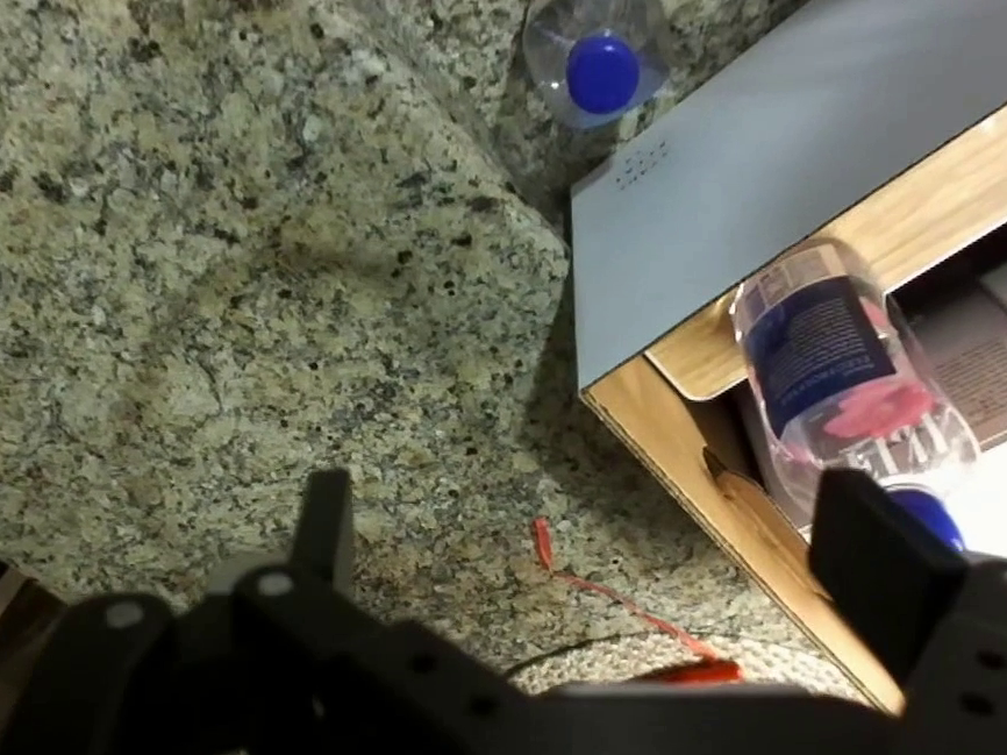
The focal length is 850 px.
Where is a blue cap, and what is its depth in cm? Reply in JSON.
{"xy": [601, 56], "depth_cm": 35.7}
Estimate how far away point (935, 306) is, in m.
0.475
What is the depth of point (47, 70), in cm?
44.6
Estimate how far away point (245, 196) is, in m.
0.474
